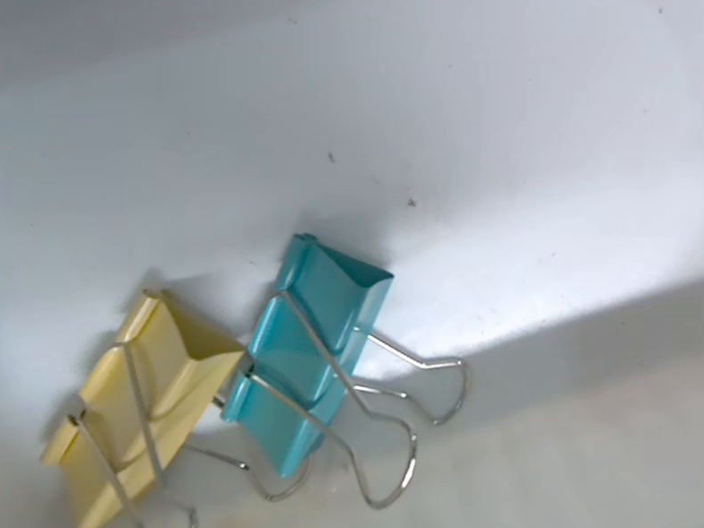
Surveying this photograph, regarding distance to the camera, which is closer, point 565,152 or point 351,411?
point 565,152

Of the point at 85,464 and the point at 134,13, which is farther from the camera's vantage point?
the point at 85,464

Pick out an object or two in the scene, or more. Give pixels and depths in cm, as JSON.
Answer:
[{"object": "storage box", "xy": [506, 47], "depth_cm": 14.0}, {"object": "yellow binder clip", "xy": [138, 413], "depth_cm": 16.0}, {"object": "teal binder clip", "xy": [312, 363], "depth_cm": 15.5}]

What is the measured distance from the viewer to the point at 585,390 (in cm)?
16.4

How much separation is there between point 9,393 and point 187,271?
0.051 metres

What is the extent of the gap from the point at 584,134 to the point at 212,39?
0.295 ft

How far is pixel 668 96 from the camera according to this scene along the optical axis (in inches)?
5.46

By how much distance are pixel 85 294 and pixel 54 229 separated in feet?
0.052

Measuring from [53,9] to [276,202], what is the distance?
5.9 centimetres

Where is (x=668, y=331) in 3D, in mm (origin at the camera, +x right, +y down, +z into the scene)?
(90, 18, 157)

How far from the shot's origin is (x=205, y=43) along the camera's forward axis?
0.482ft

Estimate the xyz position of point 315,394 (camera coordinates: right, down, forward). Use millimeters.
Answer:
(-7, 30, 155)

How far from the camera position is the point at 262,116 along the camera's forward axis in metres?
0.150

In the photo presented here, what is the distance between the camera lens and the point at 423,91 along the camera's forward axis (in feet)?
0.476

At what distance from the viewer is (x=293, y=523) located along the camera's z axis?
178 mm

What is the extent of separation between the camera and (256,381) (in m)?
0.162

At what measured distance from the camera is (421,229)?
0.155 m

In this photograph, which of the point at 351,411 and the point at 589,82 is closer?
the point at 589,82
